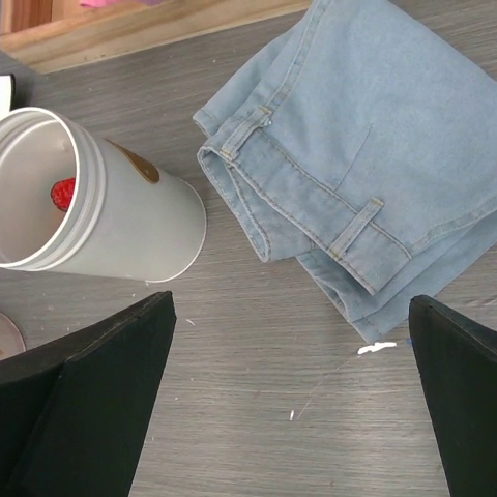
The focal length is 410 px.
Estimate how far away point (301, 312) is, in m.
0.348
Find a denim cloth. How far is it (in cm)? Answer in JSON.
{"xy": [367, 155], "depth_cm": 33.2}
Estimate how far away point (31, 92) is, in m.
0.476
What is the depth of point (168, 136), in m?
0.412
